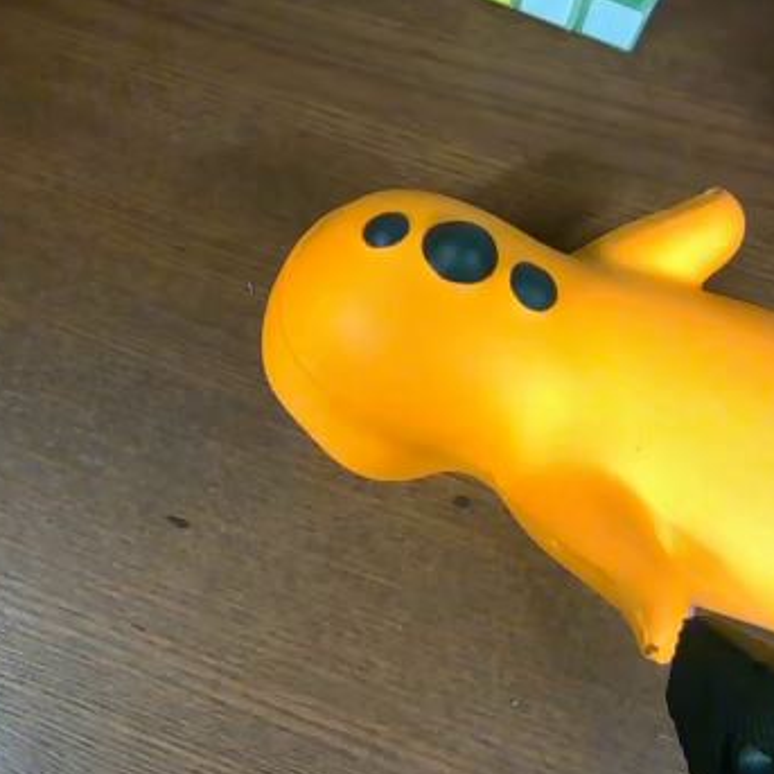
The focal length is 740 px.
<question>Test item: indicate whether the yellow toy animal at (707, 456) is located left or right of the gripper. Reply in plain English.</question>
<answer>Looks like right.</answer>
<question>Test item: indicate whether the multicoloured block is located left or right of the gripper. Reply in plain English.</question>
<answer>Looks like right.</answer>
